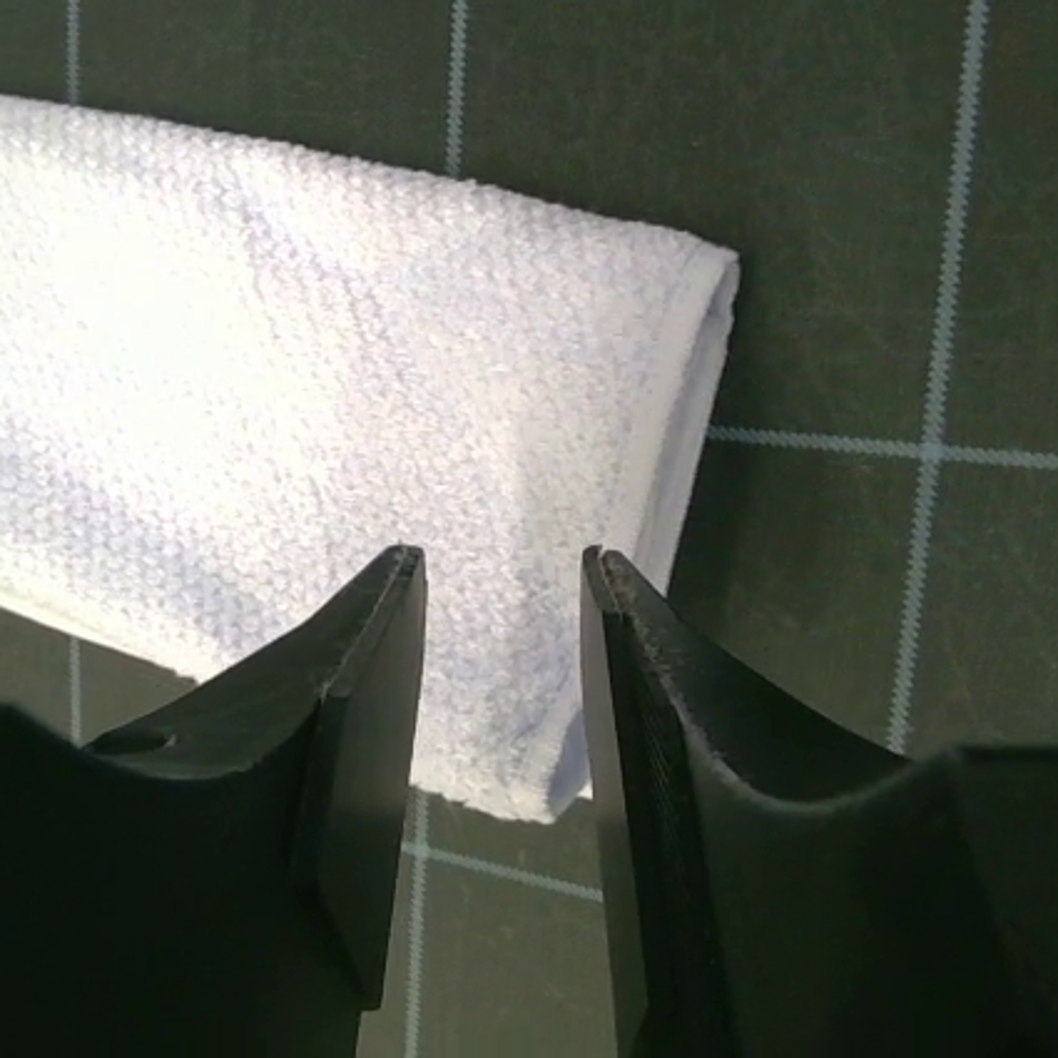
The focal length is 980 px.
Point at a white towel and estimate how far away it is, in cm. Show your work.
Position in the image: (133, 374)
Endpoints: (156, 663), (278, 144)
Apparent size = √((278 − 156)² + (663 − 144)²) = 533 px
True size ≈ 12.1 cm
Depth = focal length × true size ÷ apparent size = 980 × 12.1 ÷ 533 = 22.2 cm
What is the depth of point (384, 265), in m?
0.199
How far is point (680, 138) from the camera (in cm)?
19.8
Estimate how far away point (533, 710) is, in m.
0.187
